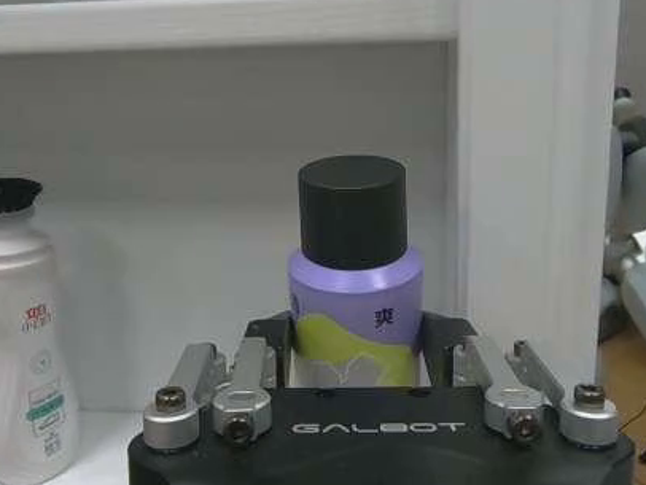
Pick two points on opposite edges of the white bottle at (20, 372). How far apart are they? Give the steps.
Real size: about 14.9 cm
Edges: (0, 178), (33, 484)
Apparent size = sqrt((33 - 0)^2 + (484 - 178)^2) = 308 px
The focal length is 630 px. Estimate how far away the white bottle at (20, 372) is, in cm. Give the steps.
Distance = focal length * real size / apparent size = 630 * 14.9 / 308 = 30.5 cm
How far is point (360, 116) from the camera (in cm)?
31.5
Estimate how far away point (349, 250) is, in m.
0.177
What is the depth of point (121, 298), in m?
0.347
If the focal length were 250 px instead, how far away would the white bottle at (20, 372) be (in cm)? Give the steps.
Distance = focal length * real size / apparent size = 250 * 14.9 / 308 = 12.1 cm
